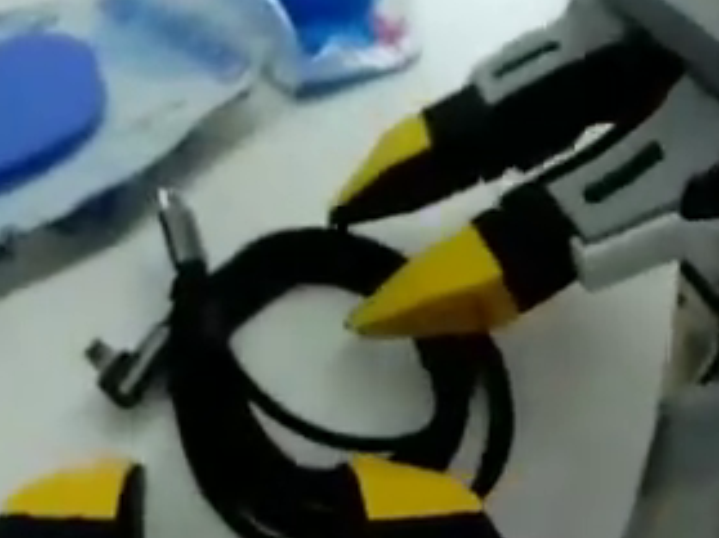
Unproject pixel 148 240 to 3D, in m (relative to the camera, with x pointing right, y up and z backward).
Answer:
(-0.064, 0.008, -0.159)

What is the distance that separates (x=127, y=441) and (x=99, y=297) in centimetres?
4.3

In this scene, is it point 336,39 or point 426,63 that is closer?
point 336,39

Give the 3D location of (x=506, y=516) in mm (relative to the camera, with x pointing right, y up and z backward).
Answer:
(49, -77, -156)

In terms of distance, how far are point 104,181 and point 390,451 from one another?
11.2cm

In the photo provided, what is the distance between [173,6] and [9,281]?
144 millimetres

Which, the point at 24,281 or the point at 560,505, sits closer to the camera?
the point at 24,281

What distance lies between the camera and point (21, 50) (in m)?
0.169

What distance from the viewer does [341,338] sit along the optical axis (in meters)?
0.170

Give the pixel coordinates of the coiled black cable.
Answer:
(331, 392)

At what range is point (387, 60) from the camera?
300 millimetres

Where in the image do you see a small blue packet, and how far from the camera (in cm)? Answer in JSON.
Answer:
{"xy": [331, 14], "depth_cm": 28.1}

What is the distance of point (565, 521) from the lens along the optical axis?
0.538 feet

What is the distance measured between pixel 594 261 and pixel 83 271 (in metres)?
0.136

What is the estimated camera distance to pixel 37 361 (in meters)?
0.120

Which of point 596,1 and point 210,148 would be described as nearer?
point 596,1

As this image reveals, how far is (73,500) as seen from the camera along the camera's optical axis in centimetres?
7.8

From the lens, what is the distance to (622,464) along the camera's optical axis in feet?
0.629

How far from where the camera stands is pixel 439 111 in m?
0.177
